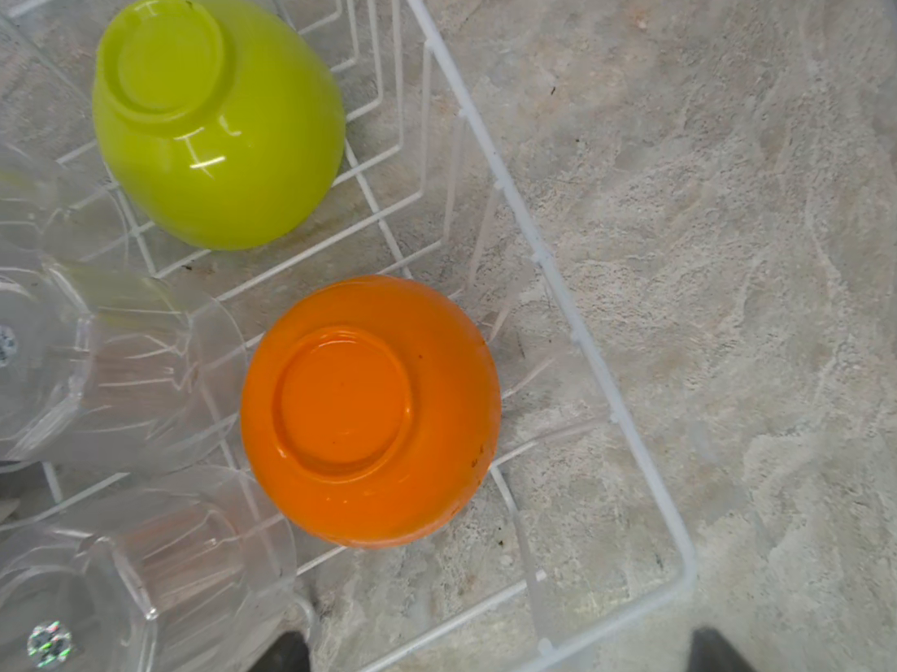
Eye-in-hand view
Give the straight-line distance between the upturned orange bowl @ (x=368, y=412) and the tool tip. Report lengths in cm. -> The gap between the jaw tips and the upturned orange bowl @ (x=368, y=412) is about 12.2 cm.
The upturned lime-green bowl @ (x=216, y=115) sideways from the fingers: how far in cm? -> Measured left/right from the fingertips, the upturned lime-green bowl @ (x=216, y=115) sits 11.2 cm left.
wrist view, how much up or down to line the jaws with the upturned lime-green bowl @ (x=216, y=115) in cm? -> In tool coordinates, the vertical delta from the gripper's pointing axis to the upturned lime-green bowl @ (x=216, y=115) is 6.8 cm up.
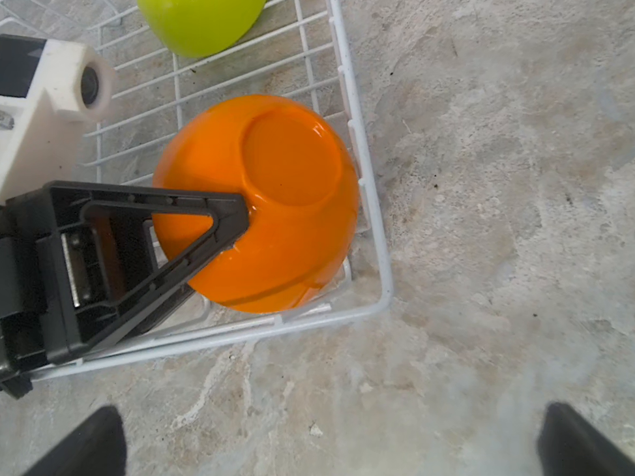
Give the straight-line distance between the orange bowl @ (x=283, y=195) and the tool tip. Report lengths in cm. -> The gap between the jaw tips and the orange bowl is about 12.6 cm.
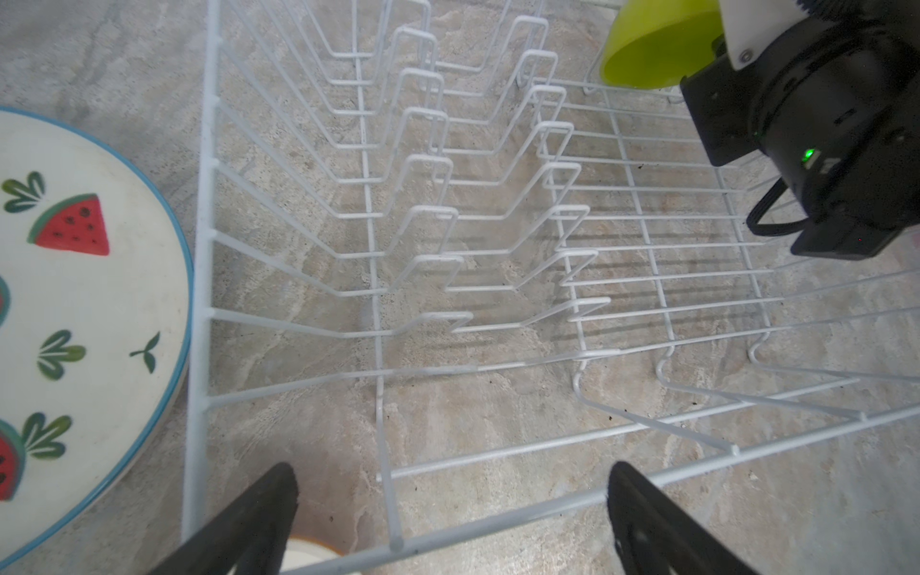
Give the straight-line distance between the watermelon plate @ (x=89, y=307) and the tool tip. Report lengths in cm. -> The gap between the jaw tips and the watermelon plate @ (x=89, y=307) is about 19.9 cm.
